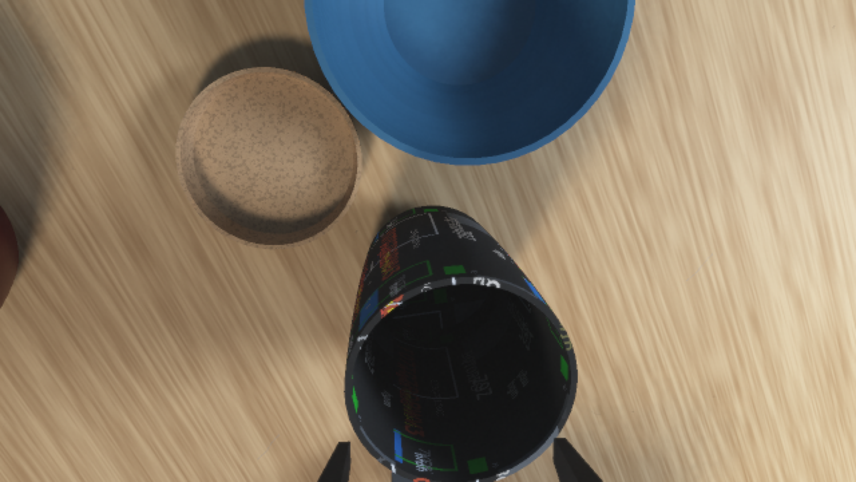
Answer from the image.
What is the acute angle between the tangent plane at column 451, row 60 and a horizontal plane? 0 degrees
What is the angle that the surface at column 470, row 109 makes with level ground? 48 degrees
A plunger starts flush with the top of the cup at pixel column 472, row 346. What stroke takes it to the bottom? 5 in
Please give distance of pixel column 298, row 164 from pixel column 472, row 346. 5 in
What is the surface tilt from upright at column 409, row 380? 2 degrees
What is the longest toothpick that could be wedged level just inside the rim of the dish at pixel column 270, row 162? 3 in
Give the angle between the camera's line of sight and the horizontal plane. 73 degrees
